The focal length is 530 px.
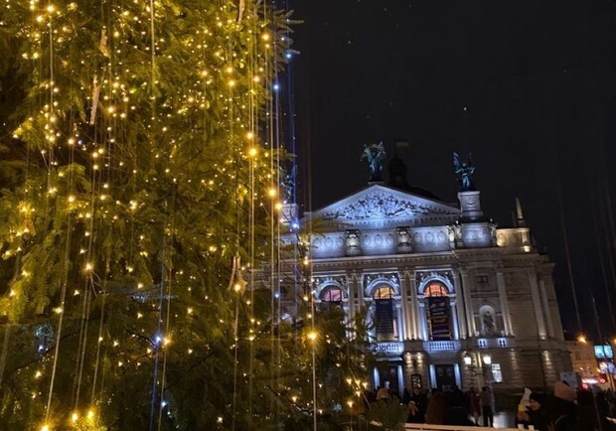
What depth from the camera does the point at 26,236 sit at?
332cm

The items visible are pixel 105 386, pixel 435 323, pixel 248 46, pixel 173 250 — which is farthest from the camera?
pixel 435 323

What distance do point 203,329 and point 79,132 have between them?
194 cm

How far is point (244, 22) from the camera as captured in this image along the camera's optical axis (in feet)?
14.6

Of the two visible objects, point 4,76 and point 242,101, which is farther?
point 242,101

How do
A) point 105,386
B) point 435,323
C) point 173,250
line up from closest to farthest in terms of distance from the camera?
1. point 105,386
2. point 173,250
3. point 435,323

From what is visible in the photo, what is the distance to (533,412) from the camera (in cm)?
501

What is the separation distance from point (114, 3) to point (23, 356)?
2.36 meters

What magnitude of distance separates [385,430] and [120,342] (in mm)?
1589

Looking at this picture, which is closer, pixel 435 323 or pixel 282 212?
pixel 282 212

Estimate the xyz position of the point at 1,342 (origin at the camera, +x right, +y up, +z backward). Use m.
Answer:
(-1.56, -0.64, -2.71)

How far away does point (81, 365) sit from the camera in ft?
9.11

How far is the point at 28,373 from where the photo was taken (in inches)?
105

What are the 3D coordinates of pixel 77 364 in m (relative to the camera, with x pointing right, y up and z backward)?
(-1.19, -0.77, -2.76)

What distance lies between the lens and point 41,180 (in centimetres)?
319

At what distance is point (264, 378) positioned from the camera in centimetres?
295

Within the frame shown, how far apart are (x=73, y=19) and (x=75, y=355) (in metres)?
2.15

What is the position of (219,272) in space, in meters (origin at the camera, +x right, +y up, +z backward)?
(-0.71, -0.46, -4.27)

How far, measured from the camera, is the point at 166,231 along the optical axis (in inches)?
133

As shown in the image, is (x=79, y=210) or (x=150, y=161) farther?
(x=150, y=161)

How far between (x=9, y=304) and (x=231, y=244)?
141 centimetres

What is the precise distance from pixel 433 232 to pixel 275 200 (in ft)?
115

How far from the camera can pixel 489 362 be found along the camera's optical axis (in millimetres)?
34688
